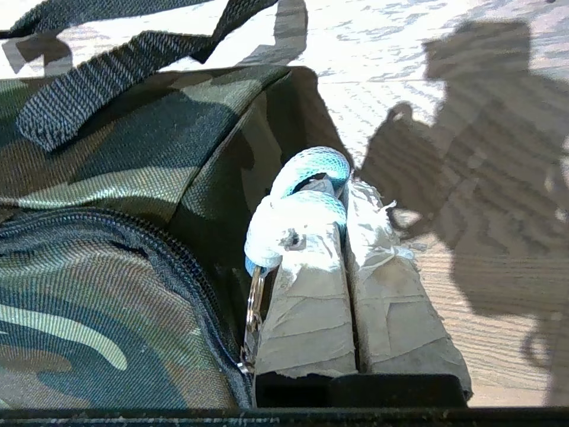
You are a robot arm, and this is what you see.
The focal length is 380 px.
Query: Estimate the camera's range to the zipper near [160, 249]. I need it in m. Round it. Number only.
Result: 0.13
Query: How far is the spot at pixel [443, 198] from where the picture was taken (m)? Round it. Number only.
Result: 0.27
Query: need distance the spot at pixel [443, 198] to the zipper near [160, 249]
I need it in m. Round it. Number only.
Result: 0.22
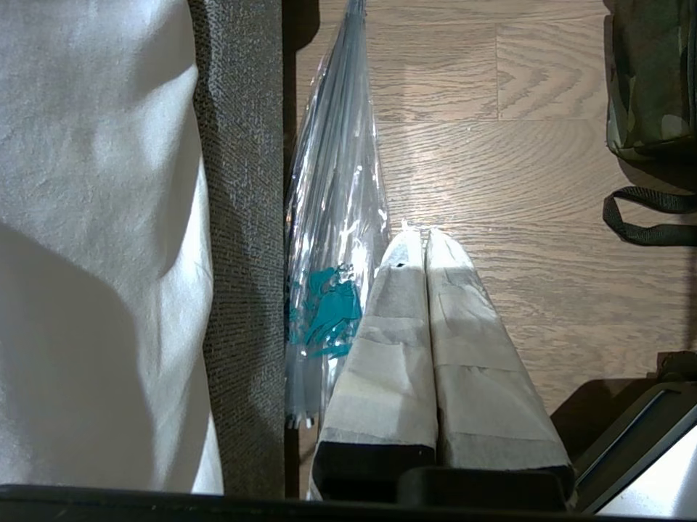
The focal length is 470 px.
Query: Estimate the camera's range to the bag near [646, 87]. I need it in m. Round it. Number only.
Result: 0.50
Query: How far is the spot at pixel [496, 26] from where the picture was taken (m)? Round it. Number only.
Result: 0.61
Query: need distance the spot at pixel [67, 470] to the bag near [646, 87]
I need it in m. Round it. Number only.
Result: 0.60
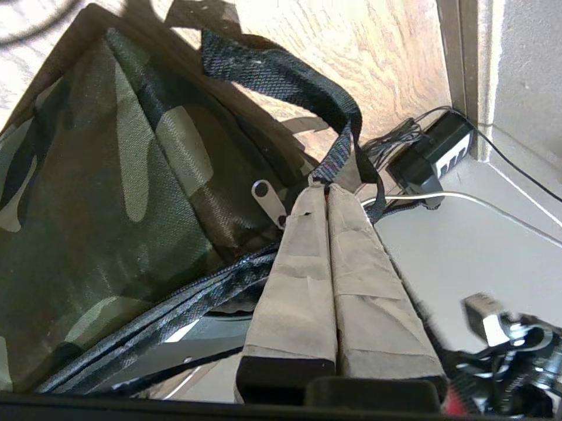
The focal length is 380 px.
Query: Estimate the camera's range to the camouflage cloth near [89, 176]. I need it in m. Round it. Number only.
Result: 0.21
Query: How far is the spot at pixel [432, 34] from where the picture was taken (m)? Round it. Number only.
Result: 0.46
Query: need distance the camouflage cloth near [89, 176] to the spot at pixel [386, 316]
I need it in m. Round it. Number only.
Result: 0.18
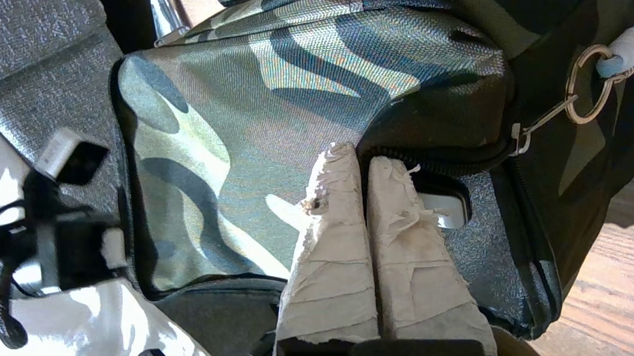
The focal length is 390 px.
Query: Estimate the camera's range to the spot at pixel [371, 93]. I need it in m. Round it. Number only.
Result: 0.15
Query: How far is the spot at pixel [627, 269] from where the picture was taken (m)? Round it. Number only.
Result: 0.32
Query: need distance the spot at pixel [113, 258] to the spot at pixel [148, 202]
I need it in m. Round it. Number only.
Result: 0.06
